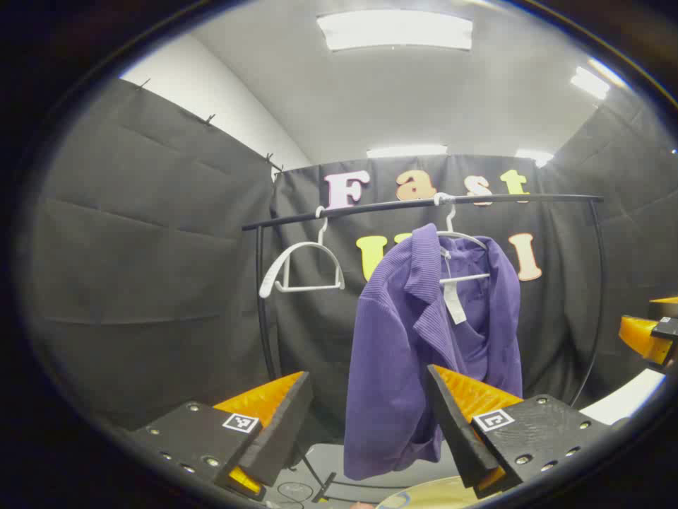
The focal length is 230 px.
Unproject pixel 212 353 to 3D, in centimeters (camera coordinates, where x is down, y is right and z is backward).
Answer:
(47.6, -56.4, -78.4)

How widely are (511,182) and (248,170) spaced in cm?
167.2

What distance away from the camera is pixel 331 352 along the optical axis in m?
1.02

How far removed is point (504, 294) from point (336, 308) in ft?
2.70

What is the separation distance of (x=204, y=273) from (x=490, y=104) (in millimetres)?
3118

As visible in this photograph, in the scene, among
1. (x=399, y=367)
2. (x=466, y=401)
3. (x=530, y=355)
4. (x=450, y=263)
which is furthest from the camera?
(x=530, y=355)

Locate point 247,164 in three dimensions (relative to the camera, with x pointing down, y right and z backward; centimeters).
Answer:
(-67.9, -62.6, -131.9)

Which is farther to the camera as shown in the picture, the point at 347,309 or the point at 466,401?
the point at 347,309

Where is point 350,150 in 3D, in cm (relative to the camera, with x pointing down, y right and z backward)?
(-184.4, 14.8, -320.6)

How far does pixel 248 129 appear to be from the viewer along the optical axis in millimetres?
1812

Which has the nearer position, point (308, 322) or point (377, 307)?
point (377, 307)

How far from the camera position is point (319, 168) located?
4.840 ft

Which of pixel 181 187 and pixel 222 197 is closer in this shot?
pixel 181 187

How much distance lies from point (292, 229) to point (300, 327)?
63.4 cm

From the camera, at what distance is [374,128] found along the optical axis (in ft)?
8.53

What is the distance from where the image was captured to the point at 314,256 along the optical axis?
3.974 ft

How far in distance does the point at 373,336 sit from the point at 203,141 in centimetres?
136.2

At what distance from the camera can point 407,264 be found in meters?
0.34

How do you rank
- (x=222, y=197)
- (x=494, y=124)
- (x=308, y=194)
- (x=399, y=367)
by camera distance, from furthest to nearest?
(x=494, y=124), (x=308, y=194), (x=222, y=197), (x=399, y=367)

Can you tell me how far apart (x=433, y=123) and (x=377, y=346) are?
10.047 feet

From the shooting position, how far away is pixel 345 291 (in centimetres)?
109.6

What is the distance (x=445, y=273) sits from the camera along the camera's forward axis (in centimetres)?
40.3

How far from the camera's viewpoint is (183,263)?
793 millimetres
